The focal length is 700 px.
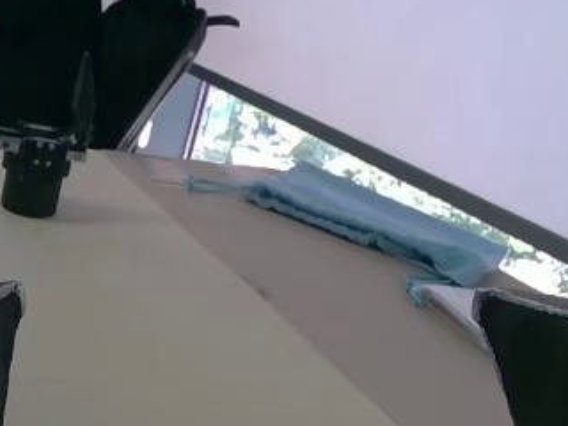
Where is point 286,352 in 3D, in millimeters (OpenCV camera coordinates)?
(2, 94, 477)

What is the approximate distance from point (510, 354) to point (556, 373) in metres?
0.01

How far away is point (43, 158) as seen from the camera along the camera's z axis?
55.1 centimetres

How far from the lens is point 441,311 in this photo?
0.64 meters

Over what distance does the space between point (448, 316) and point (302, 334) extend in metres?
0.18

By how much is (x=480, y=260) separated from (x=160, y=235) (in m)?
0.34

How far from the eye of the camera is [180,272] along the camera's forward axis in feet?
1.81

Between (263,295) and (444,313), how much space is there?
0.18m

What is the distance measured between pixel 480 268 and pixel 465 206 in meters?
0.33

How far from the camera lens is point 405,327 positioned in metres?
0.58

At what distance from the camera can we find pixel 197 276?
0.55m

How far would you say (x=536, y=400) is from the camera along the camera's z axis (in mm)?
93

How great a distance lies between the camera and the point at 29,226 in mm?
544

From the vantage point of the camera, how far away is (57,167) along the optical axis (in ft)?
1.84

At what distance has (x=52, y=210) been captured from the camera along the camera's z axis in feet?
1.89

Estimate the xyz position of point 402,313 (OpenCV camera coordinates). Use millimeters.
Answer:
(100, 86, 613)

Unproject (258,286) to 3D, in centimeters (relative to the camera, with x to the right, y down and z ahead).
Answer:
(-2.1, 6.0, 57.2)
